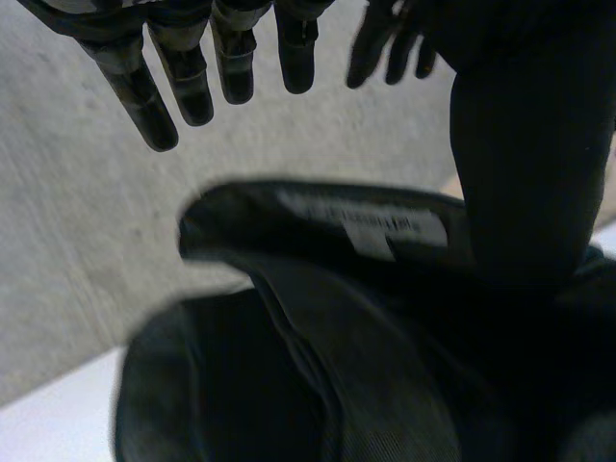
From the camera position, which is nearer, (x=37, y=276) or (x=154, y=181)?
(x=37, y=276)

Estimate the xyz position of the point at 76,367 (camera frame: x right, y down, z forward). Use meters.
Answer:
(-0.338, 0.193, 0.544)

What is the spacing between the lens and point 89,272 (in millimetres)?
556

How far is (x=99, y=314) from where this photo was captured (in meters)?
0.563

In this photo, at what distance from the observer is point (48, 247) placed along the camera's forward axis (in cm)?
52.6

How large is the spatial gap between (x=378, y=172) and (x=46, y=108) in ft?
2.173

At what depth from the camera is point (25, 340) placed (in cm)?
51.0

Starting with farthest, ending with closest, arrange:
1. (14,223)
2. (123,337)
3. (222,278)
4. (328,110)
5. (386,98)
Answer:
(386,98), (328,110), (222,278), (123,337), (14,223)

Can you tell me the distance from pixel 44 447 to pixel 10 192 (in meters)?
0.333

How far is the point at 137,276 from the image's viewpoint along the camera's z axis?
594 mm

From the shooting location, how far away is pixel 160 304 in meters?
0.613

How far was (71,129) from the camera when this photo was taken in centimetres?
54.4

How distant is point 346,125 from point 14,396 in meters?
0.755

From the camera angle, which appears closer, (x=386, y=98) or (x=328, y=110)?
(x=328, y=110)

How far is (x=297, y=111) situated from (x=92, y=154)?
1.294ft

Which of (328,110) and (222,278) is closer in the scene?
(222,278)

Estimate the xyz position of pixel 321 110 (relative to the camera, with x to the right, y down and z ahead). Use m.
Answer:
(0.028, -0.268, 0.814)

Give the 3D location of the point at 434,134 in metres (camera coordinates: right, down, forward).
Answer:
(0.347, -0.277, 1.043)

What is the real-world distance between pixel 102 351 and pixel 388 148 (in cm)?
73.8

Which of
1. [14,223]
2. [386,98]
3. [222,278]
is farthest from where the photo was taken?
[386,98]

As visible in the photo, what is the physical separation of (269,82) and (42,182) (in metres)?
0.428

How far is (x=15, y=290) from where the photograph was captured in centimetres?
50.4

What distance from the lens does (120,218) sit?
58.1 centimetres
